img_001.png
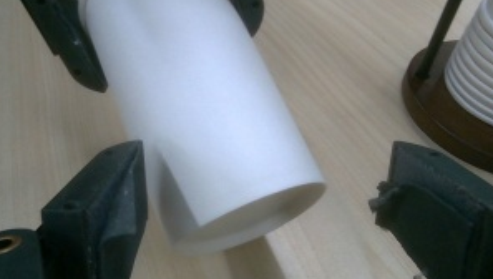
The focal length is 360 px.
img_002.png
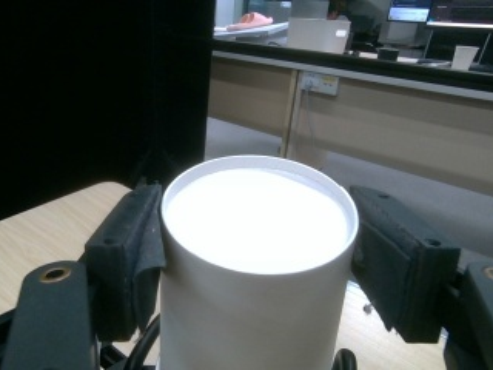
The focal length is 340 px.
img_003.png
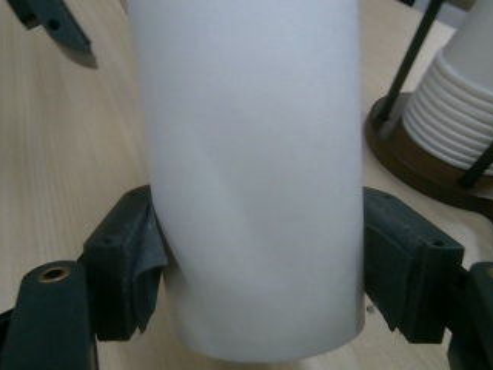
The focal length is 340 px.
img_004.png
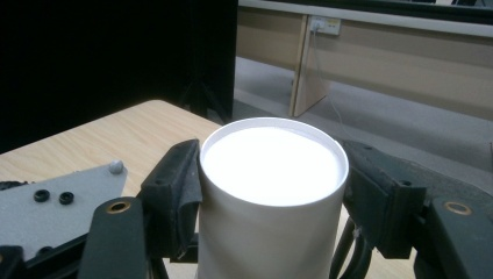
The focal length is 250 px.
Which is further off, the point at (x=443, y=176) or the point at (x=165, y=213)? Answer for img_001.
The point at (x=165, y=213).
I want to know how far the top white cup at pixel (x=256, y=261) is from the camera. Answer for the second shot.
2.7 in.
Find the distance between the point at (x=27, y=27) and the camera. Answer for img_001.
10.2 in.
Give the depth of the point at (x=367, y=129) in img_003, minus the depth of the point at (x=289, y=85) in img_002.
-51.1 in.
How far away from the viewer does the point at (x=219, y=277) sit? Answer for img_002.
2.6 in.
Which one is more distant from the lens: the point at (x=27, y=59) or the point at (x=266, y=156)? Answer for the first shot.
The point at (x=27, y=59).
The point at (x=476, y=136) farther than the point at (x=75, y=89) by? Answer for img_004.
20.7 in.
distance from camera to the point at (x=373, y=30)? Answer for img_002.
132.0 in.
